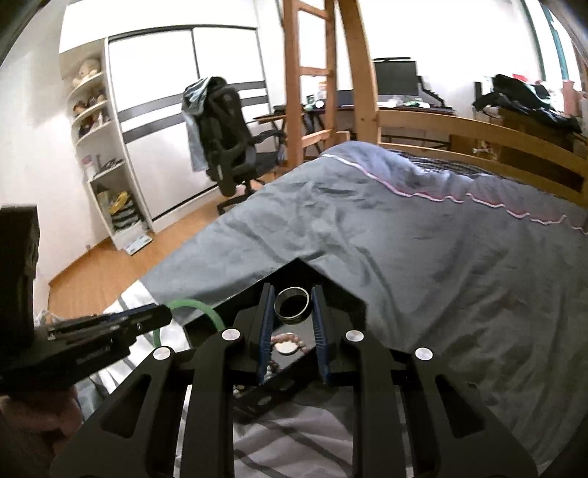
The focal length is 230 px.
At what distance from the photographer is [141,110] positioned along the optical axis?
1423mm

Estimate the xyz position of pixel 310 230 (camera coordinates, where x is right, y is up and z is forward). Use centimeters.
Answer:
(2.9, 1.6, 41.3)

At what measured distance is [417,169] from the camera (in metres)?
0.530

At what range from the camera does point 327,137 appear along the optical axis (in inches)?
35.36

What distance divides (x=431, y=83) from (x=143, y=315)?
2221 millimetres

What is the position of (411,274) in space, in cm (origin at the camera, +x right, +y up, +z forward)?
(17.2, -5.2, 29.8)

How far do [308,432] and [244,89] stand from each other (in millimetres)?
2829

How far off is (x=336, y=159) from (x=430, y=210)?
0.262 meters

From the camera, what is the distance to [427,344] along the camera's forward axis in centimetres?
20.6

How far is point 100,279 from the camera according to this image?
1361 millimetres

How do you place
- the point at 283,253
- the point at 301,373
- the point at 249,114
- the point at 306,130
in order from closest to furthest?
the point at 301,373 < the point at 283,253 < the point at 306,130 < the point at 249,114

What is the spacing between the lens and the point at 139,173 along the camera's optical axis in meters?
1.598

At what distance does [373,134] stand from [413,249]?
2.248ft

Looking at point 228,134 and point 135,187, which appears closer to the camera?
point 228,134

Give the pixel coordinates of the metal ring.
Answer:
[292,300]

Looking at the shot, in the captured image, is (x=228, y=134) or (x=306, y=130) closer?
(x=228, y=134)

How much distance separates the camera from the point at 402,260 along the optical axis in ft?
1.066

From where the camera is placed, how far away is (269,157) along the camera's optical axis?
62.58 inches
